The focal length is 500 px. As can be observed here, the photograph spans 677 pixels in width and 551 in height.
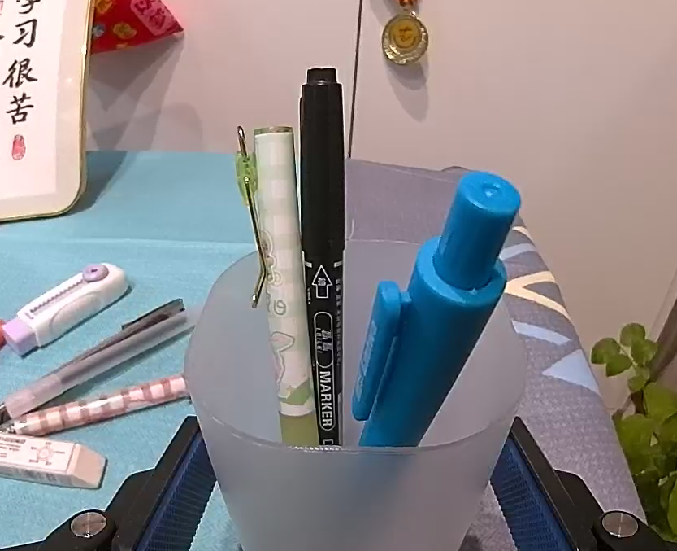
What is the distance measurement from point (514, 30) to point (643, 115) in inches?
7.96

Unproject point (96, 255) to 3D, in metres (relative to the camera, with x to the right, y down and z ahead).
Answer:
(-0.157, -0.014, 0.298)

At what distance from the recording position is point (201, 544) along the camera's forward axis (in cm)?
14.8

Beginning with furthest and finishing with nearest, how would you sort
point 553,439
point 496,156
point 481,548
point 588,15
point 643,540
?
1. point 496,156
2. point 588,15
3. point 553,439
4. point 481,548
5. point 643,540

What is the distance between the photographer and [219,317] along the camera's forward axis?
109mm

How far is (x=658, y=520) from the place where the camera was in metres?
0.341

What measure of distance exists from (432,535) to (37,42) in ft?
1.383

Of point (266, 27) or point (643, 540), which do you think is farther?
point (266, 27)

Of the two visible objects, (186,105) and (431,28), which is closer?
(431,28)

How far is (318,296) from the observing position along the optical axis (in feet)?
0.379

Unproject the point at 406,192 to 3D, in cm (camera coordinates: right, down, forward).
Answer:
(5.6, -6.8, 40.7)

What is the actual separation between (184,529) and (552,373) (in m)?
0.195

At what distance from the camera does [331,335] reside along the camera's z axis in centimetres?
11.1

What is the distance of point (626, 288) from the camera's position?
0.668 meters

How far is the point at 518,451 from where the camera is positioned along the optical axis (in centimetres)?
9.7

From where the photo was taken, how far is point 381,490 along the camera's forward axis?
81mm

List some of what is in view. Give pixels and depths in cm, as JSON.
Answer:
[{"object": "green checked pen", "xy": [281, 259], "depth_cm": 11.5}, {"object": "grey pen", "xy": [98, 360], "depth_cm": 20.6}, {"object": "eraser", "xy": [33, 458], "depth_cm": 15.6}, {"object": "blue pen", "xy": [440, 308], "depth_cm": 5.2}, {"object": "pink checked pen", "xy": [98, 409], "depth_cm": 18.6}, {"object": "frosted plastic cup", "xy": [358, 535], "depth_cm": 9.0}]

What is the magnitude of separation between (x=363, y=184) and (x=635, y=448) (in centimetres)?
36.5
